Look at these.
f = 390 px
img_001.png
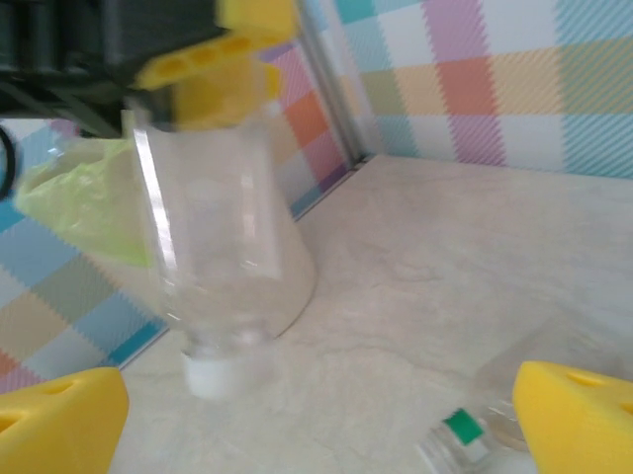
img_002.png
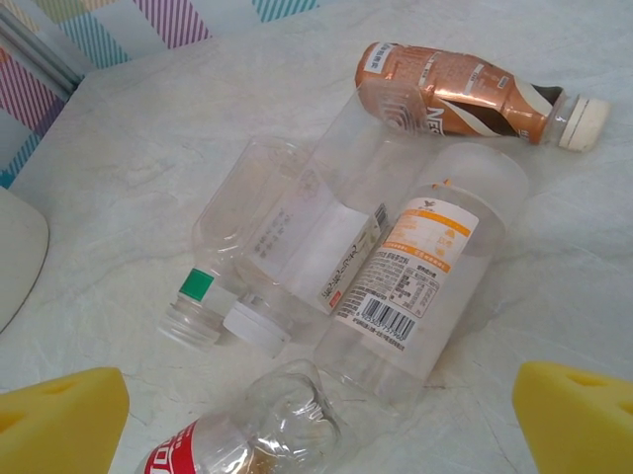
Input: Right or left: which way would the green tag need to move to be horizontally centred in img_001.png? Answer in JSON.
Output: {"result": "left"}
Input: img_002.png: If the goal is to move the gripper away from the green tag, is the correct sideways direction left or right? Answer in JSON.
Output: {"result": "right"}
